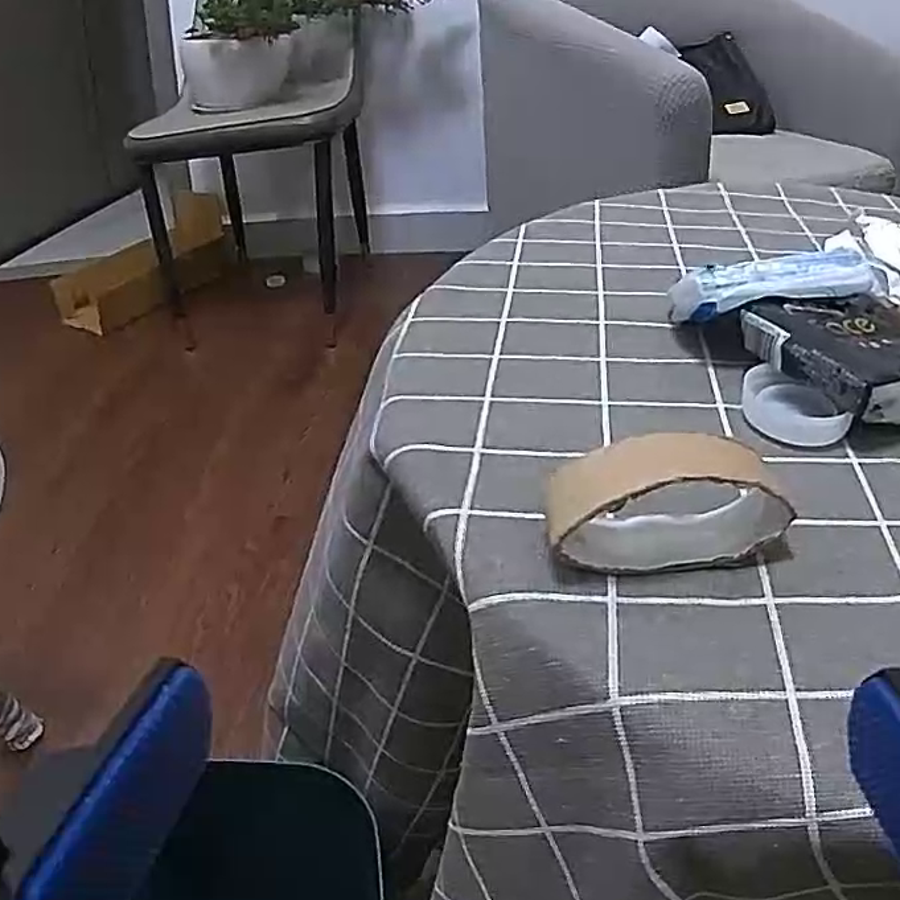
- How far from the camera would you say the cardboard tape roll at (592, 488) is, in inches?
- About 7.9 inches
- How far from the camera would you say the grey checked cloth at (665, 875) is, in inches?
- About 6.5 inches
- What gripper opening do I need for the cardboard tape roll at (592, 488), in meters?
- About 0.036 meters
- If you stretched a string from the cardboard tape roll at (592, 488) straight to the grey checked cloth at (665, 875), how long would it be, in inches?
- About 3.8 inches
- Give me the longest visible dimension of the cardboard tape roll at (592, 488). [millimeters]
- About 61 millimeters
